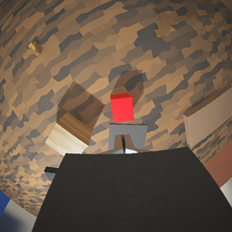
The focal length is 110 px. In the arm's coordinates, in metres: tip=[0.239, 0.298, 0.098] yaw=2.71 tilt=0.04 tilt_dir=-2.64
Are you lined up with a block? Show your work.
Block: pixel (122, 107)
Where the gripper would land: (116, 115)
Error right in the picture ≈ 0.009 m
Error up in the picture ≈ 0.013 m
Picture right, in the arm's axes = (cos(yaw), sin(yaw)) = (cos(2.71), sin(2.71)) = (-0.908, 0.418)
Picture up, in the arm's axes = (-sin(yaw), cos(yaw)) = (-0.418, -0.908)
Move = error right × picture right + error up × picture up = 0.009 × (-0.908, 0.418) + 0.013 × (-0.418, -0.908) = (-0.014, -0.008) m
Goal = tip + move = (0.239, 0.298) + (-0.014, -0.008) = (0.225, 0.290) m
Distance to move = √((-0.014)² + (-0.008)²) = 0.016 m
Lined up (within 0.02 m)? 0.016 < 0.02, so yes
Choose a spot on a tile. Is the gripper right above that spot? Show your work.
Tile: pixel (131, 129)
Where the gripper would land: (116, 115)
Error right in the picture ≈ 0.035 m
Error up in the picture ≈ -0.049 m
Picture right, in the arm's axes = (cos(yaw), sin(yaw)) = (cos(2.71), sin(2.71)) = (-0.908, 0.418)
Picture up, in the arm's axes = (-sin(yaw), cos(yaw)) = (-0.418, -0.908)
Move = error right × picture right + error up × picture up = 0.035 × (-0.908, 0.418) + (-0.049) × (-0.418, -0.908) = (-0.011, 0.059) m
Goal = tip + move = (0.239, 0.298) + (-0.011, 0.059) = (0.228, 0.357) m
Distance to move = √((-0.011)² + 0.059²) = 0.060 m
Lined up (within 0.02 m)? 0.060 ≥ 0.02, so no
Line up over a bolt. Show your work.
Bolt: pixel (35, 48)
Where the gripper would land: (116, 115)
Error right in the picture ≈ -0.162 m
Error up in the picture ≈ 0.143 m
Picture right, in the arm's axes = (cos(yaw), sin(yaw)) = (cos(2.71), sin(2.71)) = (-0.908, 0.418)
Picture up, in the arm's axes = (-sin(yaw), cos(yaw)) = (-0.418, -0.908)
Move = error right × picture right + error up × picture up = -0.162 × (-0.908, 0.418) + 0.143 × (-0.418, -0.908) = (0.087, -0.198) m
Goal = tip + move = (0.239, 0.298) + (0.087, -0.198) = (0.326, 0.100) m
Distance to move = √(0.087² + (-0.198)²) = 0.216 m
Lined up to begin with (within 0.02 m)? 0.216 ≥ 0.02, so no
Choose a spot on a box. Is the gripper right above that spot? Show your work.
Box: pixel (208, 115)
Where the gripper would land: (116, 115)
Error right in the picture ≈ 0.245 m
Error up in the picture ≈ -0.017 m
Picture right, in the arm's axes = (cos(yaw), sin(yaw)) = (cos(2.71), sin(2.71)) = (-0.908, 0.418)
Picture up, in the arm's axes = (-sin(yaw), cos(yaw)) = (-0.418, -0.908)
Move = error right × picture right + error up × picture up = 0.245 × (-0.908, 0.418) + (-0.017) × (-0.418, -0.908) = (-0.215, 0.118) m
Goal = tip + move = (0.239, 0.298) + (-0.215, 0.118) = (0.024, 0.416) m
Distance to move = √((-0.215)² + 0.118²) = 0.245 m
Lined up (within 0.02 m)? 0.245 ≥ 0.02, so no
